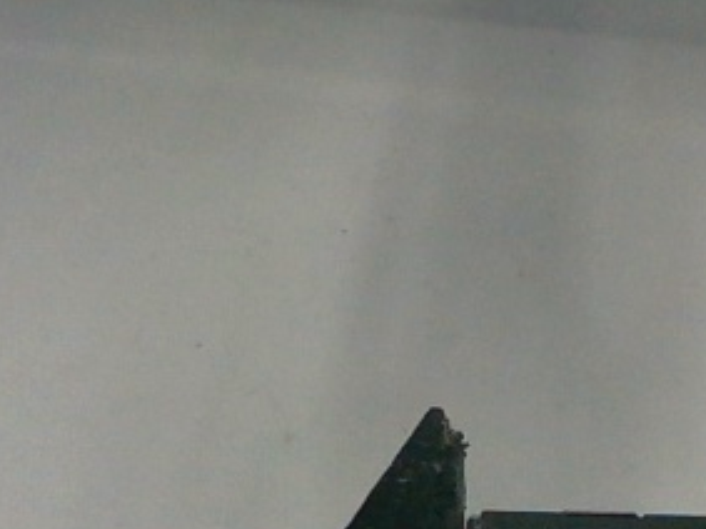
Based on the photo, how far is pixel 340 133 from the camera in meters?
0.365

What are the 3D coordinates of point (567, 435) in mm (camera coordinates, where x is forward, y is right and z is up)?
(288, 63, -50)

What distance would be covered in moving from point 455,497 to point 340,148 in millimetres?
282

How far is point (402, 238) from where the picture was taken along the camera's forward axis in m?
0.335

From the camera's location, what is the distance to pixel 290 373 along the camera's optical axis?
1.019 feet

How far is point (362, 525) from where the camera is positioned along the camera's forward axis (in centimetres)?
8.0

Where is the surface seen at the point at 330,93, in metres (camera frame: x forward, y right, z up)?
(0.376, -0.008, 0.064)

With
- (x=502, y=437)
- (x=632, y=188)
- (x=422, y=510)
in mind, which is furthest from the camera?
(x=632, y=188)

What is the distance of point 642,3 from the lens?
390mm

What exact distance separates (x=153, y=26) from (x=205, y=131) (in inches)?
2.53

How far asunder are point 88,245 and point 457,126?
0.132 m

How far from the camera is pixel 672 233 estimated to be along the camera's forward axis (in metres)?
0.324

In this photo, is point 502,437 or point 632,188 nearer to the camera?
point 502,437

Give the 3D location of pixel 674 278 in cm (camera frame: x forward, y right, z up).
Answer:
(31.4, 10.5, -0.5)

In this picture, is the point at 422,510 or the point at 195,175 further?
the point at 195,175

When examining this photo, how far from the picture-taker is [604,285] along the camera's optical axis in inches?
12.41

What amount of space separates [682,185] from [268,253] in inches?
5.65

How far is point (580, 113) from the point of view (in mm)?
358

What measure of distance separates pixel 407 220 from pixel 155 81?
119 millimetres

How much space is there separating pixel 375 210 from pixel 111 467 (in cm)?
11.5

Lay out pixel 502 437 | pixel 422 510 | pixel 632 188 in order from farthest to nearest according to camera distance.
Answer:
pixel 632 188
pixel 502 437
pixel 422 510

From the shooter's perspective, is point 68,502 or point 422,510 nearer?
point 422,510

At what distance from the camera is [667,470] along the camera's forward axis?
0.912 ft
